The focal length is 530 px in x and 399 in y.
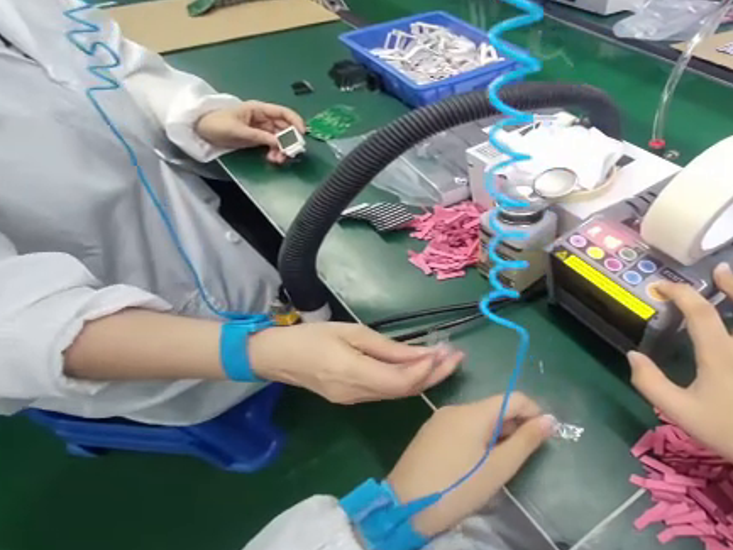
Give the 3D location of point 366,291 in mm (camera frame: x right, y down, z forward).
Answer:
(4, 19, 531)

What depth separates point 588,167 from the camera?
37.5 cm

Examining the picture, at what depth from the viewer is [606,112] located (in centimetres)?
40.0

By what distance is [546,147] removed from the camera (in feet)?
1.33

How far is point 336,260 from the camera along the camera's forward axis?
0.57 meters

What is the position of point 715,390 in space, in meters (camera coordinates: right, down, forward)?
(0.187, 0.088, 0.263)

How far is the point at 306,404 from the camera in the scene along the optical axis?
3.934 feet

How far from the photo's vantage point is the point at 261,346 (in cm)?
42.1

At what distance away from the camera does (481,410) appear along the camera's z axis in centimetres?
34.1

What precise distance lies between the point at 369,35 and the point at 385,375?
71.3 cm

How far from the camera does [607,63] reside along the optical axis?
93.9cm

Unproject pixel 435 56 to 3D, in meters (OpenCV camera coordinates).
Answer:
(0.094, -0.436, 0.755)

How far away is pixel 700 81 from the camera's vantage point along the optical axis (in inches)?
25.90
